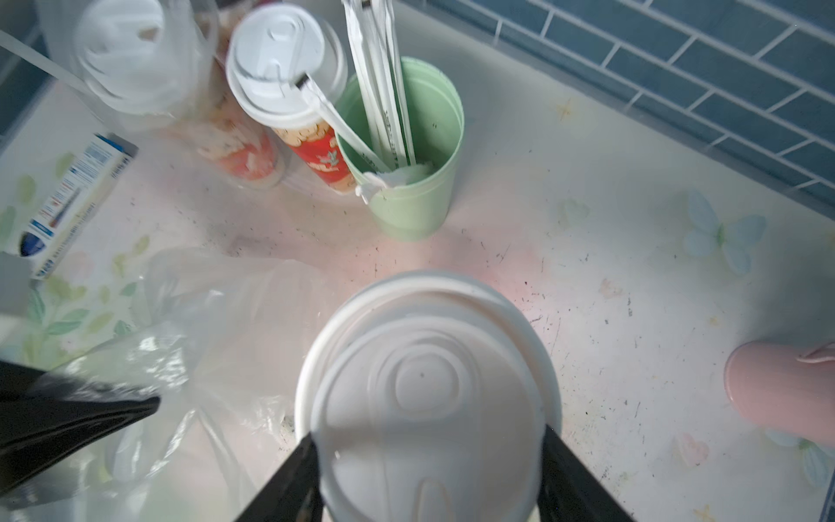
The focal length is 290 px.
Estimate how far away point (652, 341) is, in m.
0.370
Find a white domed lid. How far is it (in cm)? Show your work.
Position in the image: (427, 419)
Edge pixels: (313, 410), (542, 407)
Apparent size = sqrt((542 - 313)^2 + (410 - 407)^2) = 229 px
True size: about 6.5 cm
Distance = focal length * true size / apparent size = 290 * 6.5 / 229 = 8.2 cm
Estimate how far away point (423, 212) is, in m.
0.290
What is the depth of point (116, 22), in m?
0.215
